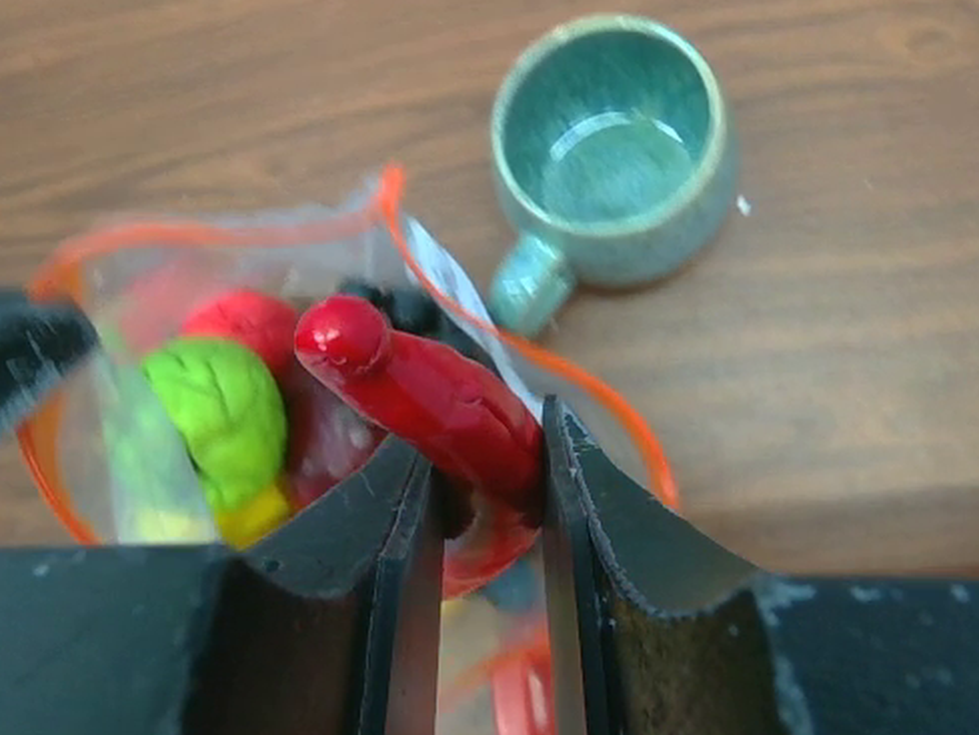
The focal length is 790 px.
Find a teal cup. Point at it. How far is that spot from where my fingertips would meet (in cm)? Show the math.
Where the fingertips would meet: at (495, 419), depth ≈ 14.9 cm
Teal cup: at (613, 147), depth ≈ 38.9 cm
Ahead = object depth − fingertip depth = 38.9 − 14.9 = 24.0 cm
Right of the fingertips ≈ 5.6 cm
Down from the fingertips ≈ -10.6 cm
Distance = √(ahead² + right² + down²) = √(24.0² + 5.6² + (-10.6)²) = 26.8 cm
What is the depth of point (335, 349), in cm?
8.8
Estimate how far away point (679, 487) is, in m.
0.367
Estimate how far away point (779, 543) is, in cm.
35.4
